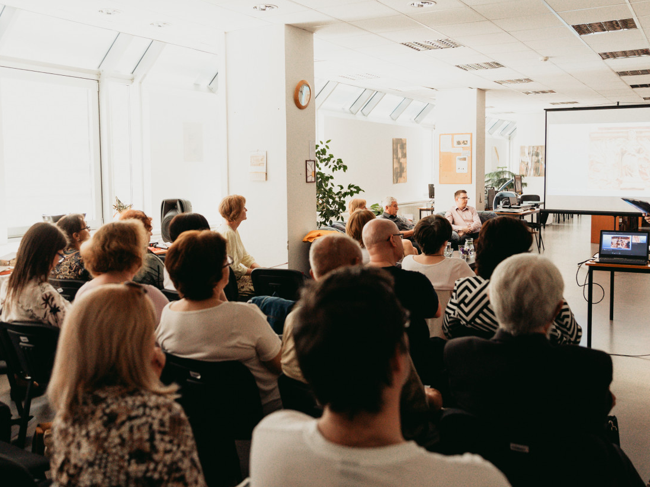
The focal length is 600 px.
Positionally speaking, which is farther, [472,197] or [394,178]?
[394,178]

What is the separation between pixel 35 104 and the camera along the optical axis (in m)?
6.89

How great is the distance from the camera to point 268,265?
21.0 ft

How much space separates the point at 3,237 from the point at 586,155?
6.97m

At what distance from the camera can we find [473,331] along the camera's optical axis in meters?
2.51

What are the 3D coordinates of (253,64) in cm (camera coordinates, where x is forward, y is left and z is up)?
(629, 75, 191)

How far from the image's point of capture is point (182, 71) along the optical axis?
27.8 ft

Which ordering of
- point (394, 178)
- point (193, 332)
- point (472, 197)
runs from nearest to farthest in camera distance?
1. point (193, 332)
2. point (472, 197)
3. point (394, 178)

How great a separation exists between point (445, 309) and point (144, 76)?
6.43 metres

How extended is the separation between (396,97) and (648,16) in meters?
8.17

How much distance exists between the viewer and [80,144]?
750cm

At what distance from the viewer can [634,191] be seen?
287 inches

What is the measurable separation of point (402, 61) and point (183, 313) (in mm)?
6869

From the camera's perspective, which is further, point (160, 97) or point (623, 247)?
point (160, 97)

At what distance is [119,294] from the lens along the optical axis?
1.39 metres

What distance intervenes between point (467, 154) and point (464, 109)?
87 centimetres

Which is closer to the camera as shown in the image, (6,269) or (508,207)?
(6,269)

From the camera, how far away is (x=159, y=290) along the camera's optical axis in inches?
136

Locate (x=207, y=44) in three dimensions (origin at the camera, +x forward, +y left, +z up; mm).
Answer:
(7172, 1414, 2414)

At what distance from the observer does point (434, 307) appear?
282cm

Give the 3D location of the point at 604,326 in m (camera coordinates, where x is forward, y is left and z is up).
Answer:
(5.57, -2.65, -0.78)

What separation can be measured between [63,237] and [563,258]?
8.20 meters

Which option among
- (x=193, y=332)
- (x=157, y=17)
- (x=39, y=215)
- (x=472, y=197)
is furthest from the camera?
(x=472, y=197)
